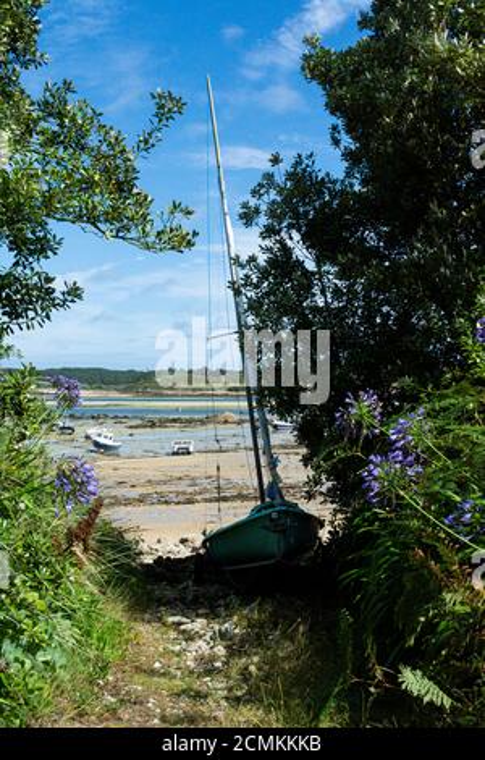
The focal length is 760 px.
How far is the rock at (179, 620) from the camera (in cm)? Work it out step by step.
Edge pixels: (164, 620), (191, 620)
True span ~ 31.0 cm
Span in the image = 191 - 164 = 27 px
Distance = focal length * true span / span in the image = 760 * 31.0 / 27 = 872.6 cm
